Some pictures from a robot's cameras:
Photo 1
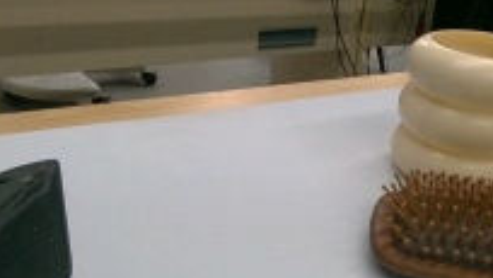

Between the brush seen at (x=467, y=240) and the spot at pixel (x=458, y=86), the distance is 105 mm.
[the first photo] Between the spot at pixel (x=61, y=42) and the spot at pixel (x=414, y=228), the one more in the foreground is the spot at pixel (x=414, y=228).
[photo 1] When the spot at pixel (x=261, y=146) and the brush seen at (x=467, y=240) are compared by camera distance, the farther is the spot at pixel (x=261, y=146).
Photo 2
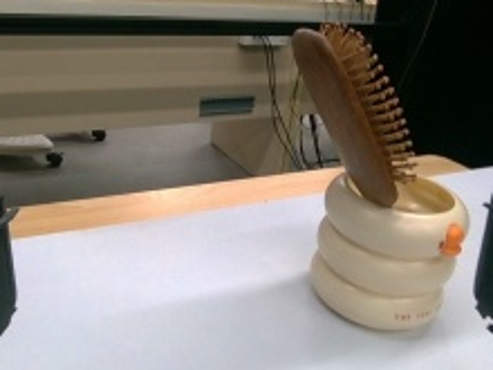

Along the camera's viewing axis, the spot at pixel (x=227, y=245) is 460 mm out.
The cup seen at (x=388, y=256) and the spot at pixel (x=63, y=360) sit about 232 mm from each other.
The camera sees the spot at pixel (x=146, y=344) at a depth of 333 mm.
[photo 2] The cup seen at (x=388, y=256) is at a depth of 353 mm.
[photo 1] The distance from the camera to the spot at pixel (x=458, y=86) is 327 mm.
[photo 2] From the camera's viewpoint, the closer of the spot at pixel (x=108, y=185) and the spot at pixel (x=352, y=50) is the spot at pixel (x=352, y=50).
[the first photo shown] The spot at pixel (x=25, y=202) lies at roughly 80 mm from the camera.
